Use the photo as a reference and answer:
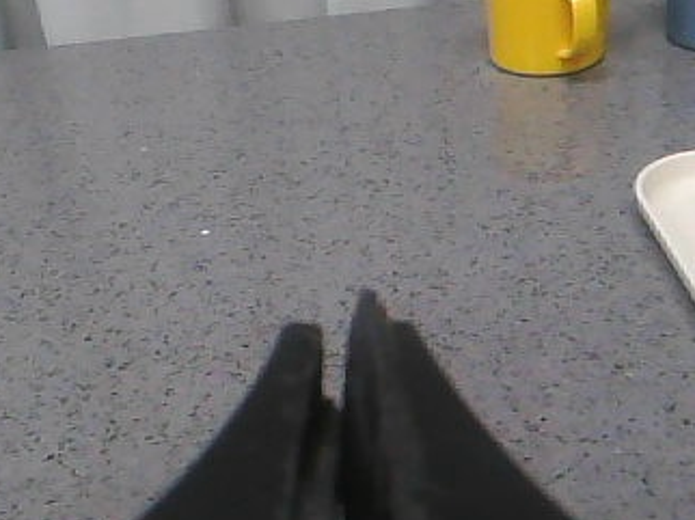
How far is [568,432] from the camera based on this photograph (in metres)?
0.352

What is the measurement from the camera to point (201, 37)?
0.725m

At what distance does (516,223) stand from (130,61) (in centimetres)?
34.1

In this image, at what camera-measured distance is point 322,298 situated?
0.434 metres

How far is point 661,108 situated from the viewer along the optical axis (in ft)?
1.815

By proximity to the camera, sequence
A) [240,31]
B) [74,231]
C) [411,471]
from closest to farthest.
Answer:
[411,471]
[74,231]
[240,31]

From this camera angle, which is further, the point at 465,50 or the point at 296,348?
the point at 465,50

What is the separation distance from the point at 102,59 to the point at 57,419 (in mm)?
377

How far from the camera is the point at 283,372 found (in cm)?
10.9

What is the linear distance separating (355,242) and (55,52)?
1.180ft

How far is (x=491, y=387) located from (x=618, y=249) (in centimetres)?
10.4

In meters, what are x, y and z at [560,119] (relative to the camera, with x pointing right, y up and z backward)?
(0.113, 0.074, -0.556)

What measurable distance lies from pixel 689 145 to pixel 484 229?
0.124m

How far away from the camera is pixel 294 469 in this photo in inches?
3.47

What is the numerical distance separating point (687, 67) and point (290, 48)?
0.827 feet

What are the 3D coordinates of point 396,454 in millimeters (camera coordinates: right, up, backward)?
(4, -16, -90)

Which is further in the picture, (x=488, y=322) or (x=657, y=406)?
(x=488, y=322)

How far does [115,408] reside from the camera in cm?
38.8

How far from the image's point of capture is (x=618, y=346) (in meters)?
0.387

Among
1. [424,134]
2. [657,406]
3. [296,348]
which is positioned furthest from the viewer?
[424,134]

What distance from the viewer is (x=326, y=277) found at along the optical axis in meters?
0.446

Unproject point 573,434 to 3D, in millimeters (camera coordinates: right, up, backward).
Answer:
(73, -56, -351)

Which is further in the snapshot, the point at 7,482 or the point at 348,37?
the point at 348,37
